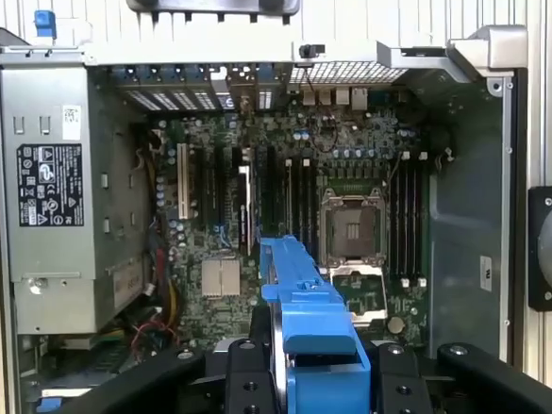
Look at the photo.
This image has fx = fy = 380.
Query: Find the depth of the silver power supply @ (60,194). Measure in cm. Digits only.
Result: 28.5
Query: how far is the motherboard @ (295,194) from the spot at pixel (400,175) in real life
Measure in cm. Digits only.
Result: 12.8
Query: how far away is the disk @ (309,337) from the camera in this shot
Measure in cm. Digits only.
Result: 10.6
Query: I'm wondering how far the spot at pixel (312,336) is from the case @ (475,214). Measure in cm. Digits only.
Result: 31.2
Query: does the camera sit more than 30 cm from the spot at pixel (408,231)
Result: Yep
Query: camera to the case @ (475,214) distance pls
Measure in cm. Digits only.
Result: 36.0
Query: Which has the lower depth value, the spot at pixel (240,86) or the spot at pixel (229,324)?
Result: spot at pixel (240,86)
